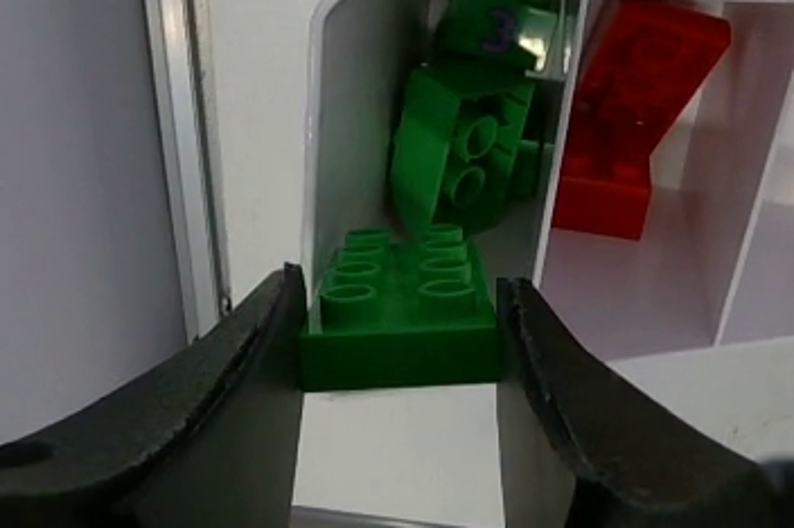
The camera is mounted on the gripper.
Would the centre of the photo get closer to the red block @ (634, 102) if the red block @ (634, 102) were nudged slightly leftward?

Yes.

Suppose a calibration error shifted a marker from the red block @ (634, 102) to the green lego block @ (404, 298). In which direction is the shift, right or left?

Left.

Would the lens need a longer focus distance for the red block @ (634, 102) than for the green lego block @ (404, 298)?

Yes.

